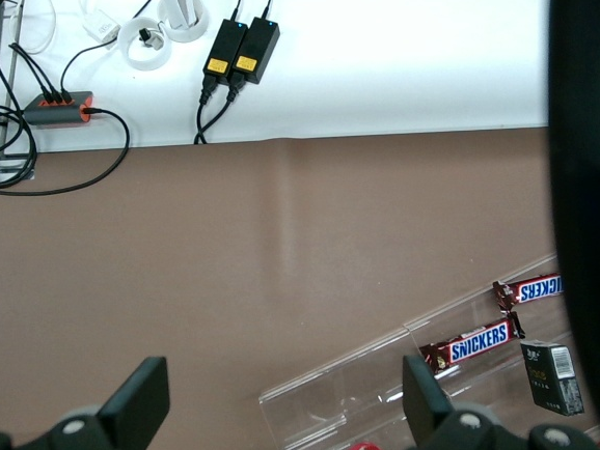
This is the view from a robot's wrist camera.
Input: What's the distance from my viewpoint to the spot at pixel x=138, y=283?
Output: 604 mm.
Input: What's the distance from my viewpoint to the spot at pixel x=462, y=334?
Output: 525 mm.
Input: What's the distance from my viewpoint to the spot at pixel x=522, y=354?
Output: 479 mm.
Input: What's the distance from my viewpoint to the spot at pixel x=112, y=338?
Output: 587 mm.
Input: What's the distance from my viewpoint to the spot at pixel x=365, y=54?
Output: 683 mm.
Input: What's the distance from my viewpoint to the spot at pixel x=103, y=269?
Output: 614 mm.
